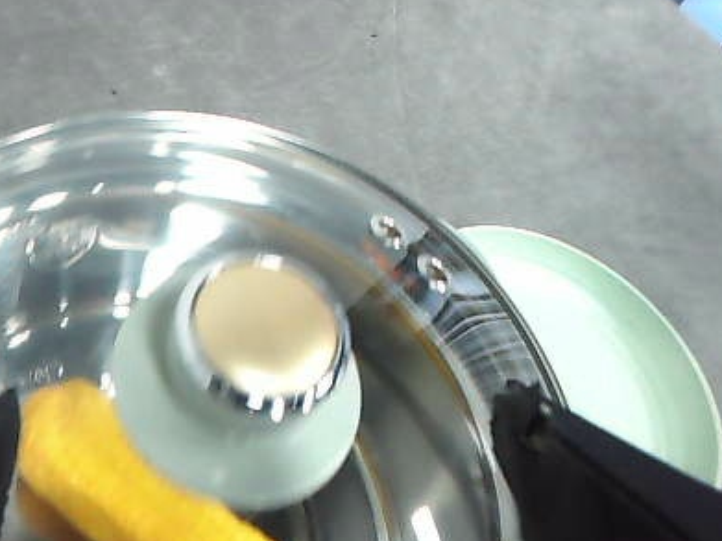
The real width of the knob near (255, 355) is roughly 4 cm.
Seen from the camera, the knob near (255, 355) lies at a depth of 20 cm.
Along the camera's viewing axis, the corn near (163, 528) is 28 cm out.
